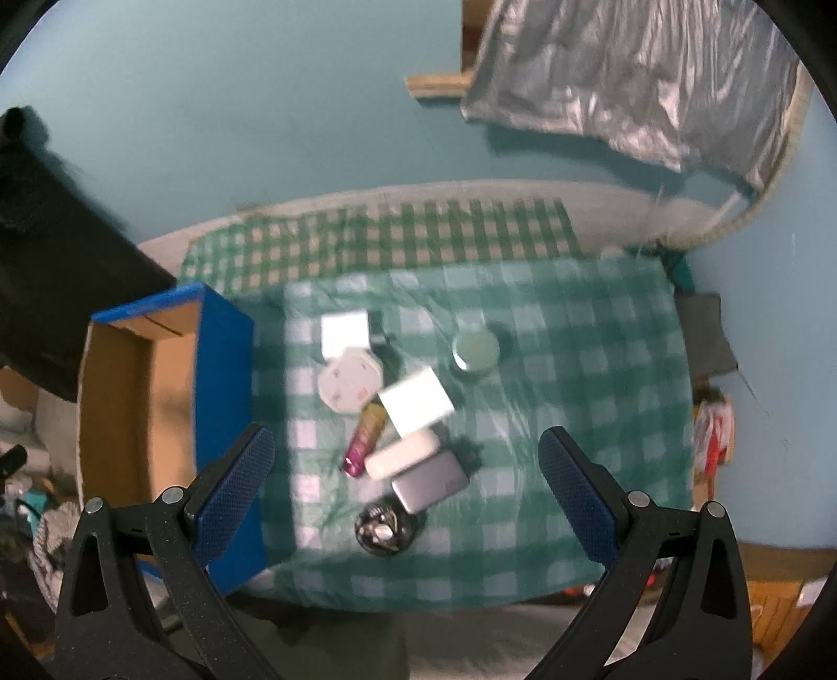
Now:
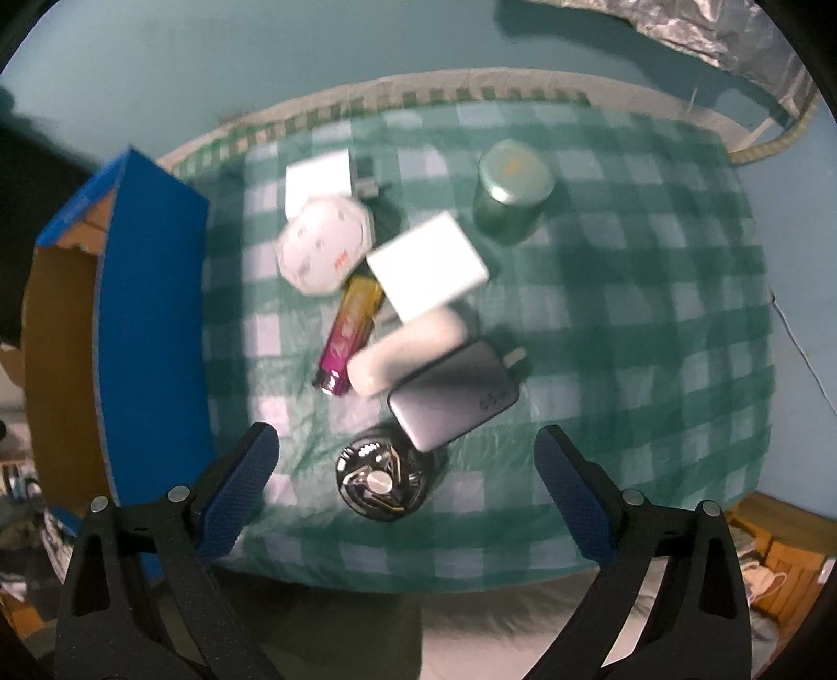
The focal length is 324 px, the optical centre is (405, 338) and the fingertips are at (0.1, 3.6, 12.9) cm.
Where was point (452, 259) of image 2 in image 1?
[432, 400]
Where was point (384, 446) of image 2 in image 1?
[386, 509]
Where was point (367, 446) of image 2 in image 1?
[375, 509]
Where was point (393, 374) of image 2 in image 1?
[393, 467]
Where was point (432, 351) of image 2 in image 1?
[417, 455]
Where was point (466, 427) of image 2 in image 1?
[438, 499]
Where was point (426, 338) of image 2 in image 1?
[414, 447]
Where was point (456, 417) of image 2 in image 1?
[432, 493]
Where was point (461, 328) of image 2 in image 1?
[436, 441]
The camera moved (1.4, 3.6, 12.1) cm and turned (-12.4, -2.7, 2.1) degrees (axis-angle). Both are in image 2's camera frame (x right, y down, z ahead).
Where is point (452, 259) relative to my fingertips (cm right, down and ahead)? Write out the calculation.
Match in image 1: (432, 400)
Lens distortion: small
Corrected for the turn = (432, 400) rotated by (12.4, 2.7, -2.1) degrees = (448, 328)
Shift in y = 328 − 259 = 69 px
Pixels from centre = 328 − 338 = -10 px
Depth = (focal length × move down − pixels from centre × move ahead) / shift = (324 × 3.6 − (-10) × 12.1) / 69 = (1166.4 − (-121)) / 69 = 1287.4 / 69 = 18.7 cm
Right of the camera ≈ 2.8 cm
Down from the camera ≈ -4.7 cm
Offset = (right, down, depth) − fingertips = (2.8, -4.7, 18.7) − (0.1, 3.6, 12.9) = (2.7, -8.3, 5.8) cm
Would closing now pinch that exact spot? no
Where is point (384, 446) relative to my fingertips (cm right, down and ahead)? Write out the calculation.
Match in image 1: (386, 509)
Lens distortion: noticeable, but triangulation still works here
Corrected for the turn = (386, 509) rotated by (12.4, 2.7, -2.1) degrees = (407, 428)
Shift in x = 407 − 384 = 23 px
Pixels from centre = 407 − 405 = 2 px
Depth = (focal length × move right − pixels from centre × move ahead) / shift = (324 × 1.4 − 2 × 12.1) / 23 = (453.6 − 24.2) / 23 = 429.4 / 23 = 18.7 cm
Right of the camera ≈ -1.3 cm
Down from the camera ≈ 6.5 cm
Offset = (right, down, depth) − fingertips = (-1.3, 6.5, 18.7) − (0.1, 3.6, 12.9) = (-1.4, 2.9, 5.8) cm
Would closing now pinch that exact spot? no
